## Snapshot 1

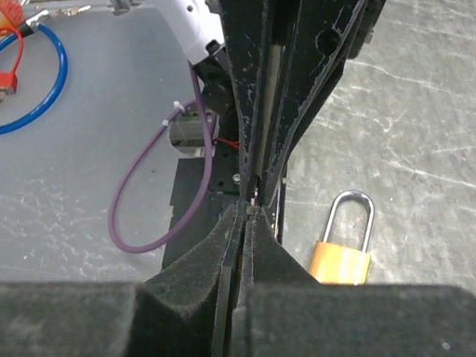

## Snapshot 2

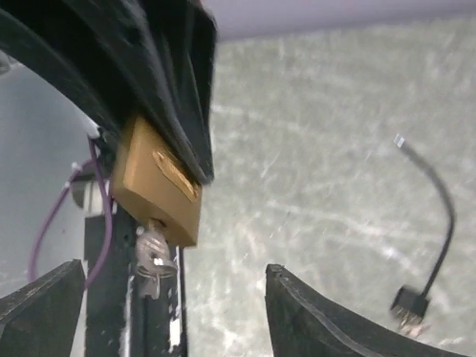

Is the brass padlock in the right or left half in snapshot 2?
Left
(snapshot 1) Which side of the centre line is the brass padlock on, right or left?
Right
